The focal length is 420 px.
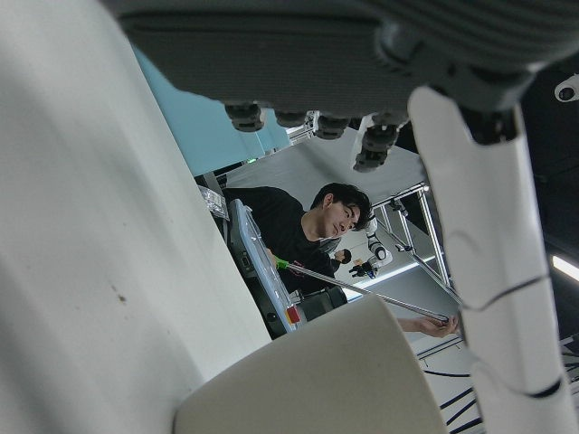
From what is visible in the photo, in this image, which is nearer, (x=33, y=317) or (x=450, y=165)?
(x=450, y=165)

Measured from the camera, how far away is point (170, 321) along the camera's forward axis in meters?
0.232

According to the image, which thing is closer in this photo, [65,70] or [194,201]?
[65,70]

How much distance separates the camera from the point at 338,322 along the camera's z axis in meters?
0.182

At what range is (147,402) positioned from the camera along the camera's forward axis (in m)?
0.171

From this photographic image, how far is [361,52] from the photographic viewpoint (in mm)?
76

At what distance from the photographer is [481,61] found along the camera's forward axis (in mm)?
63

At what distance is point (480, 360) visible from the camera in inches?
3.47

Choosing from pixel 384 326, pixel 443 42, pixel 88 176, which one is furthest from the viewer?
pixel 88 176

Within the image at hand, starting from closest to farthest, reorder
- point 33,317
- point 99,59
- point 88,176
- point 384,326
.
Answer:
point 33,317, point 384,326, point 88,176, point 99,59

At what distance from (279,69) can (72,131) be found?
166 mm

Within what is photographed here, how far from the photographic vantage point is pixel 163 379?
7.64 inches

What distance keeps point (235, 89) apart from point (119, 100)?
10.28 inches

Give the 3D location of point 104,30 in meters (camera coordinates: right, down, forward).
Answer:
(-0.158, -0.157, 0.353)

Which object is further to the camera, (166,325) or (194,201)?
(194,201)

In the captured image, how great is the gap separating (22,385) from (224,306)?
26.8 cm

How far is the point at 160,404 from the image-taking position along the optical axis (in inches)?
7.13

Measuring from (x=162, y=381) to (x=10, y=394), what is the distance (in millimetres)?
94

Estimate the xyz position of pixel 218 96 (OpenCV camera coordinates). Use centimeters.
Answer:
(-1.5, -2.5, 8.9)

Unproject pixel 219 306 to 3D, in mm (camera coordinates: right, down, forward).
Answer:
(-61, 78, 355)

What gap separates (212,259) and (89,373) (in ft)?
0.865

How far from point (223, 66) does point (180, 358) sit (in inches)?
7.25

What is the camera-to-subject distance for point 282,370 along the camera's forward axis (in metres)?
0.174
